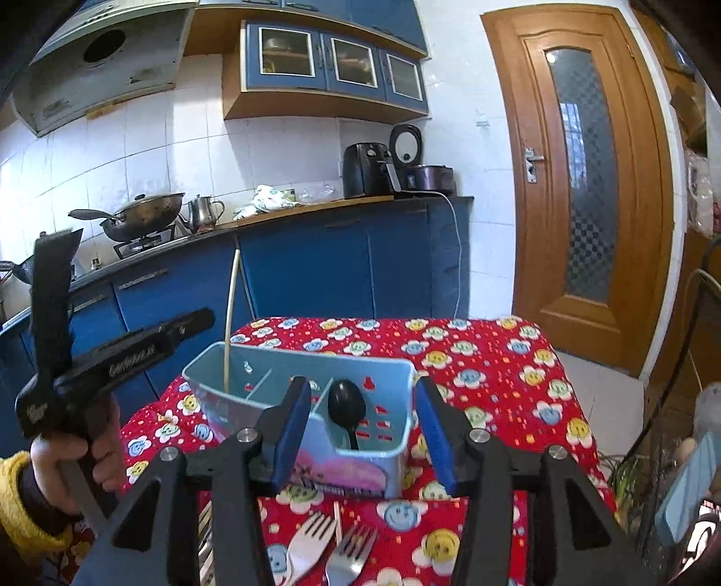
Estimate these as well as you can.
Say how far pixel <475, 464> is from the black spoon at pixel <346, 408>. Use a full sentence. The distance of pixel <475, 464> from the black spoon at pixel <346, 408> is about 15.1 cm.
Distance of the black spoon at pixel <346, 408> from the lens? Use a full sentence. From where the picture was taken, the black spoon at pixel <346, 408> is about 20.7 cm away.
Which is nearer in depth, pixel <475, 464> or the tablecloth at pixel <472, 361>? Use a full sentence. Depth-wise, of pixel <475, 464> and the tablecloth at pixel <472, 361>, the nearer is pixel <475, 464>.
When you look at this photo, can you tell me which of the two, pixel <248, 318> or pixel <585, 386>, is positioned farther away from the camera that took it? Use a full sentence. Between pixel <248, 318> and pixel <585, 386>, the more distant from the lens is pixel <585, 386>.
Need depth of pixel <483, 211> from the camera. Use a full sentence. Pixel <483, 211> is at a depth of 133.0 cm.
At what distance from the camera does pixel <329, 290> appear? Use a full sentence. Relative to the camera, pixel <329, 290> sits at a depth of 93.4 cm.
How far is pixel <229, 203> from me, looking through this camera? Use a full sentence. From the lens, pixel <229, 203> is about 106.5 cm away.
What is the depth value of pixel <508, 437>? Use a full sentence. The camera's distance to pixel <508, 437> comes out to 22.1 cm.
